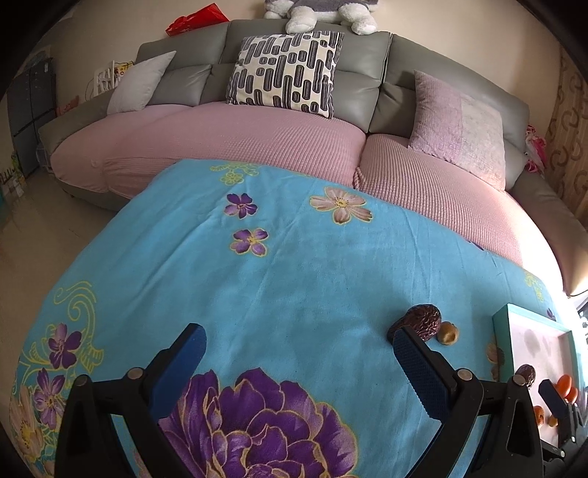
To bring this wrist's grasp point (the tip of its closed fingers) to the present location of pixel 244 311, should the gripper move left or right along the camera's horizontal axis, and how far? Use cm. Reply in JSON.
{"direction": "left", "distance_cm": 4.5}

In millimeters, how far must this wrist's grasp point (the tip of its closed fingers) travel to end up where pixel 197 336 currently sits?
59

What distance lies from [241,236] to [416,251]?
218 millimetres

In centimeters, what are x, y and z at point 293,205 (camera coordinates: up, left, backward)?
(6.9, 0.6, -28.6)

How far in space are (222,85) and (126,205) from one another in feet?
2.83

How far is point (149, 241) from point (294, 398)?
0.22 meters

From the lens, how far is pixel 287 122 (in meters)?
0.53

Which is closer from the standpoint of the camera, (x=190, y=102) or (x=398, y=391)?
(x=398, y=391)

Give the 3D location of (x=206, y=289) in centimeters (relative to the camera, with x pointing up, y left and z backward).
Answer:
(-2.7, 8.4, -19.3)

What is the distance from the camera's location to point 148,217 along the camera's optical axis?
23.6 cm

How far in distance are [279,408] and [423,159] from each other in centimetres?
65.7

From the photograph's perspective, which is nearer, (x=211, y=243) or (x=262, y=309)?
(x=262, y=309)

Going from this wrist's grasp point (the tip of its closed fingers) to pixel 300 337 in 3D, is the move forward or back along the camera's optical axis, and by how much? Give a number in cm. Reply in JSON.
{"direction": "forward", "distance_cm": 5.0}

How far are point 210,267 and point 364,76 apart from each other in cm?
93.7

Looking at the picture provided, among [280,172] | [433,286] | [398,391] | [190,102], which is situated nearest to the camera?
[398,391]

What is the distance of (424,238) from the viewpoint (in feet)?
0.94

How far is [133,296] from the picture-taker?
6.71 inches

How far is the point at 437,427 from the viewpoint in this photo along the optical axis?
12.9 centimetres

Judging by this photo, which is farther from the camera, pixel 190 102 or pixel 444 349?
pixel 190 102

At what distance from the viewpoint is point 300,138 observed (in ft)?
1.53

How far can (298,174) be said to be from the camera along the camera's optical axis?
1.124 ft

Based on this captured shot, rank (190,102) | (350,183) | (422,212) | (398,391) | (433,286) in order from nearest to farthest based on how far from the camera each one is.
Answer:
(398,391) < (433,286) < (422,212) < (350,183) < (190,102)

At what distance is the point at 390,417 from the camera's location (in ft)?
0.46

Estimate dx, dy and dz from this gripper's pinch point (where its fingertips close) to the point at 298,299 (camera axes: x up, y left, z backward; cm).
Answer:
(-0.2, -0.1, -7.2)

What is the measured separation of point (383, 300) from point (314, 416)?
12.9cm

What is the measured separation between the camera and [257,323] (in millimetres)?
182

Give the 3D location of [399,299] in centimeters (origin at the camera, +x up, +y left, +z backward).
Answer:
(-4.2, -10.6, -21.8)
